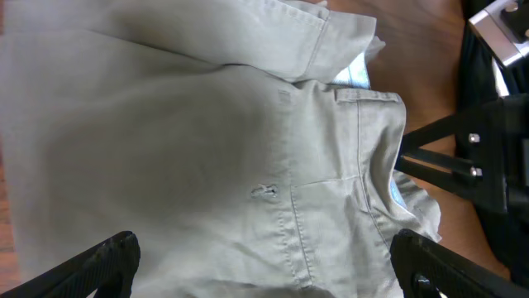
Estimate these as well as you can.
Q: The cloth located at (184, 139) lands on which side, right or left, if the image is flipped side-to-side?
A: Right.
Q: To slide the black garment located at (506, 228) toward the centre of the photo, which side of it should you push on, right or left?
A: Right.
